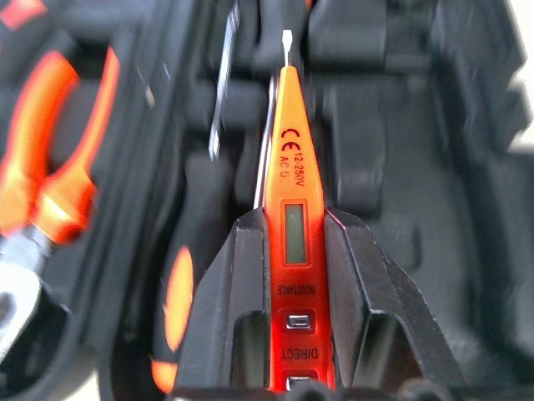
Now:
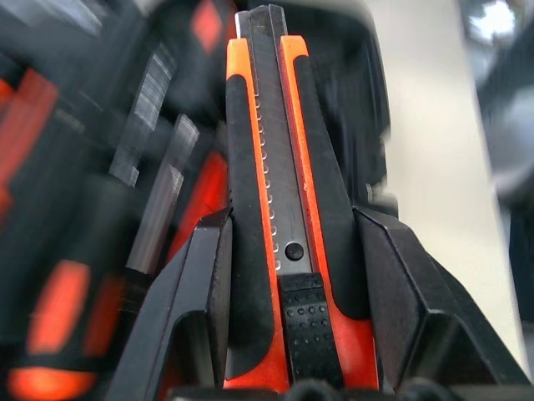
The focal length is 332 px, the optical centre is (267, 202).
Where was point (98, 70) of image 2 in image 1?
[176, 42]
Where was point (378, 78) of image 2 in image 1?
[499, 5]
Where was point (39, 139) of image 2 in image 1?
[132, 123]
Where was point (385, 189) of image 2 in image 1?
[521, 137]
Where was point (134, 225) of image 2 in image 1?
[241, 205]
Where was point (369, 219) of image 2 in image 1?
on the gripper
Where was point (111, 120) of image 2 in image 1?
[198, 95]
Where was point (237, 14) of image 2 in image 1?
out of view
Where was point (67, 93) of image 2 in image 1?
[150, 71]
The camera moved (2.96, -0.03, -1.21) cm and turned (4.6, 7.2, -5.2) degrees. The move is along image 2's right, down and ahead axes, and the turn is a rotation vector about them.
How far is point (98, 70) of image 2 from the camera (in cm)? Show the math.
In image 1: (176, 42)
Lens distortion: small
With the camera's turn undone = (176, 42) rotated by (-4.6, -7.2, 5.2) degrees = (148, 59)
Shift in x = 148 − 98 = 50 px
Pixels from centre = 148 − 267 = -119 px
Depth = (focal length × move right − pixels from centre × move ahead) / shift = (332 × 2.96 − (-119) × (-1.21)) / 50 = (982.72 − 143.99) / 50 = 838.73 / 50 = 16.8 cm
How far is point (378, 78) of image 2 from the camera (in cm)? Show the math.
In image 1: (499, 5)
Lens distortion: small
With the camera's turn undone = (499, 5) rotated by (-4.6, -7.2, 5.2) degrees = (448, 70)
Shift in x = 448 − 378 = 70 px
Pixels from centre = 448 − 267 = 181 px
Depth = (focal length × move right − pixels from centre × move ahead) / shift = (332 × 2.96 − 181 × (-1.21)) / 70 = (982.72 − (-219.01)) / 70 = 1201.73 / 70 = 17.2 cm
